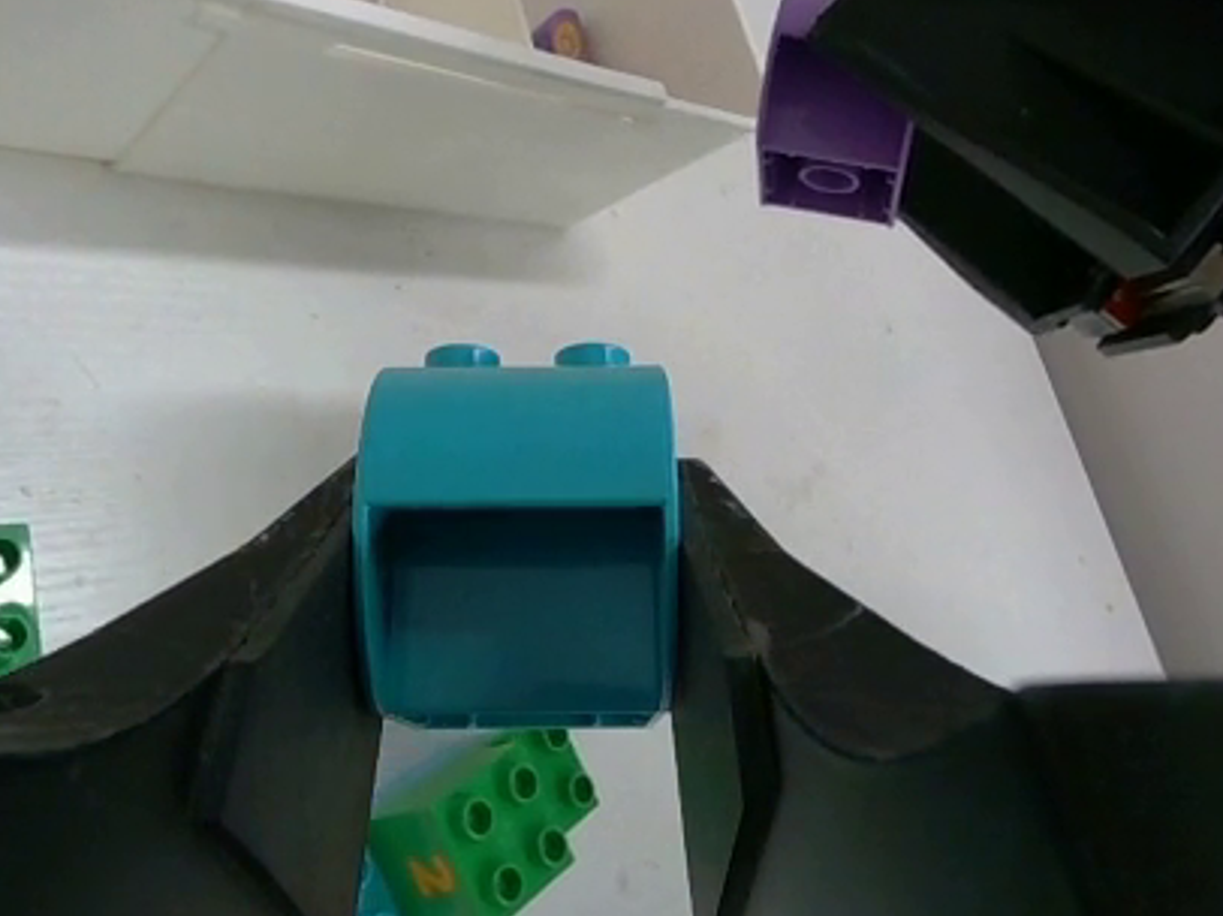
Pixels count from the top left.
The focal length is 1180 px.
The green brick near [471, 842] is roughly 0.034 m across.
